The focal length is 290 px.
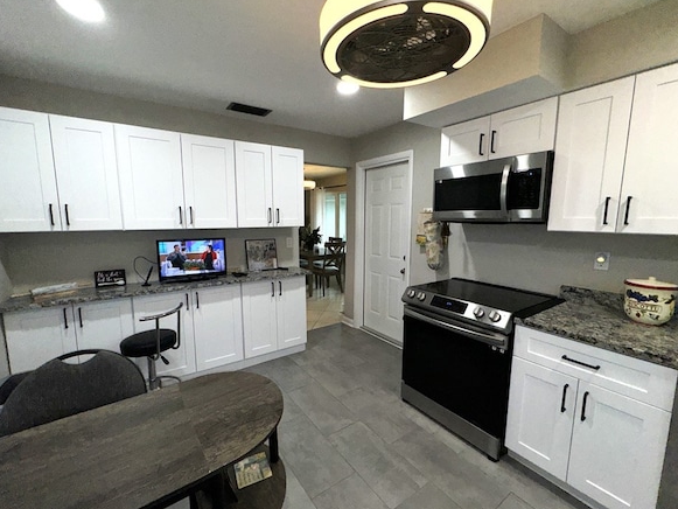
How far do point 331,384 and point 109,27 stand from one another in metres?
2.96

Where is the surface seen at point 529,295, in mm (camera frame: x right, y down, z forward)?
(1376, 301, 2169)

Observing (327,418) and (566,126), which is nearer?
(566,126)

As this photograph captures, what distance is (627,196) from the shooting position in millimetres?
1631

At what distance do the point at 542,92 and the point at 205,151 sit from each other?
2619 mm

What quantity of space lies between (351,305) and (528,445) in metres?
2.65

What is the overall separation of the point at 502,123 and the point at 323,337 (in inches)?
116

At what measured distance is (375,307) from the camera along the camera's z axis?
385 centimetres

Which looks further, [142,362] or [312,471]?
[142,362]

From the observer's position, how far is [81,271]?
2477mm

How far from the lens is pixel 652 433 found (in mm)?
1326

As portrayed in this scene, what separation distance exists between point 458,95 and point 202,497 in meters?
2.59

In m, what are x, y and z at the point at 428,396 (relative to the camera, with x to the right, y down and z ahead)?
(0.67, 1.07, 2.22)

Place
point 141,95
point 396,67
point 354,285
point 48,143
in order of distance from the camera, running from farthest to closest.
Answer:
point 354,285 → point 141,95 → point 48,143 → point 396,67

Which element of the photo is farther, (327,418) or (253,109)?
(253,109)

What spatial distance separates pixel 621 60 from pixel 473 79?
0.73m

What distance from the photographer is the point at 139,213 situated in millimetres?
2453

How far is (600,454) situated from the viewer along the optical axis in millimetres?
1490

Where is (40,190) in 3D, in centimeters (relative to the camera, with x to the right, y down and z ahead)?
(-216, -46, 206)

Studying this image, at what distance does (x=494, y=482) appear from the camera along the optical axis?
172 cm

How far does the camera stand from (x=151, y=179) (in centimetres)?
248

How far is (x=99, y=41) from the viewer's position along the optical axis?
5.74 ft

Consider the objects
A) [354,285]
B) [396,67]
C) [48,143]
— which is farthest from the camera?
[354,285]
